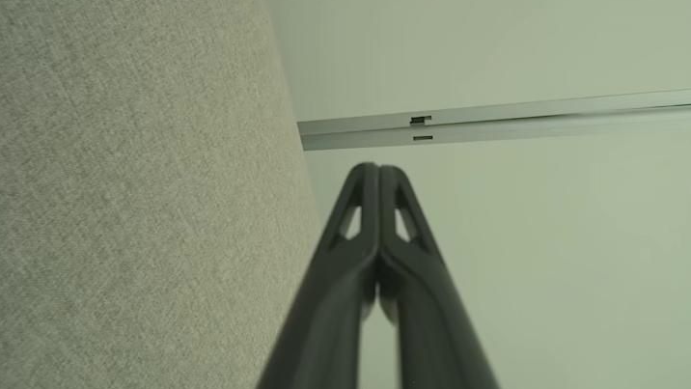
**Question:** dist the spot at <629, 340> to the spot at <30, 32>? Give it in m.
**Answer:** Estimated: 1.23 metres.

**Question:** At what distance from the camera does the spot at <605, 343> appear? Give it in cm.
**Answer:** 107 centimetres.

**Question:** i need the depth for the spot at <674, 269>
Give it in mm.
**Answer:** I'd say 915 millimetres.

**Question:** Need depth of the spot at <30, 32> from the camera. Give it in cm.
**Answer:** About 16 centimetres.

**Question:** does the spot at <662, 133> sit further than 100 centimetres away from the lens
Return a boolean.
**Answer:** false

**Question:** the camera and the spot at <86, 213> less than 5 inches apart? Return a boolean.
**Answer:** false

